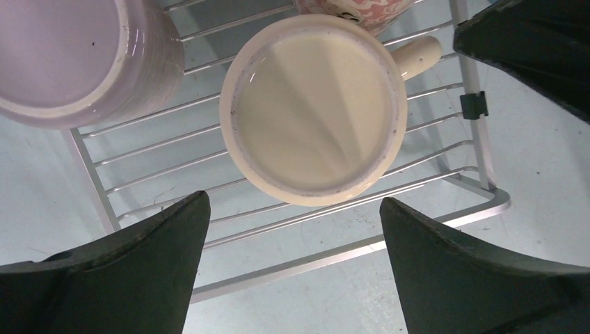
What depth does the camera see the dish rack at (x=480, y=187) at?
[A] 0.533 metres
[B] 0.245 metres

[B]

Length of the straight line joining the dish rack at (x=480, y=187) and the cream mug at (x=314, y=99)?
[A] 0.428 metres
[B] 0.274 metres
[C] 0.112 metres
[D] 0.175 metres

[D]

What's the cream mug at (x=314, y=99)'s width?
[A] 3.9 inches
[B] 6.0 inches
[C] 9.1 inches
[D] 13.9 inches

[A]

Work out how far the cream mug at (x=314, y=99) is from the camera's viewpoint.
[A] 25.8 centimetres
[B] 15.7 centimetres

[B]

